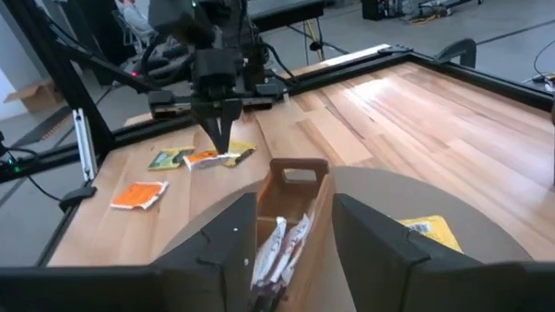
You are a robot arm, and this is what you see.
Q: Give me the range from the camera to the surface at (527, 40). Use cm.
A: 284.9 centimetres.
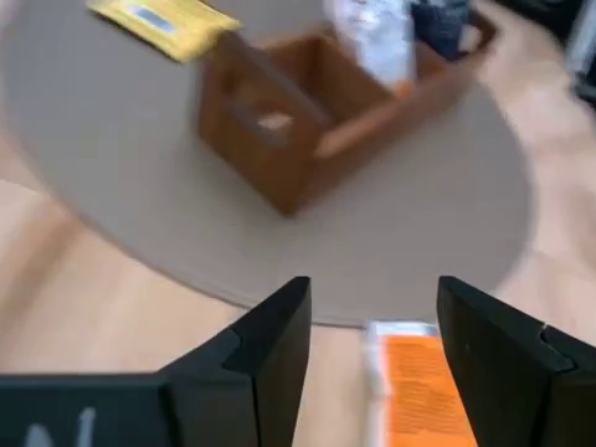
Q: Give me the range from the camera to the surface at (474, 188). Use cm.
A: 28.6 centimetres.
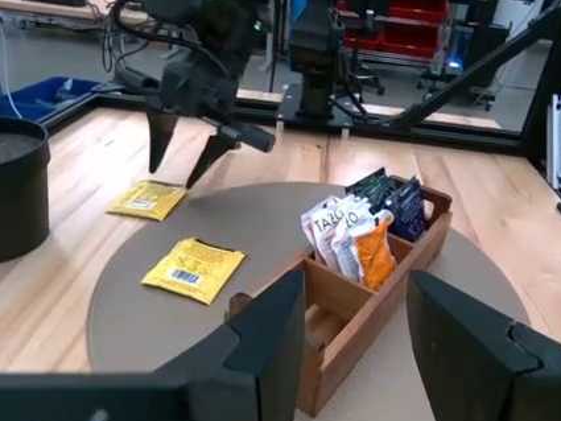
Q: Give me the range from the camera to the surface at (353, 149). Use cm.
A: 66.3 centimetres.
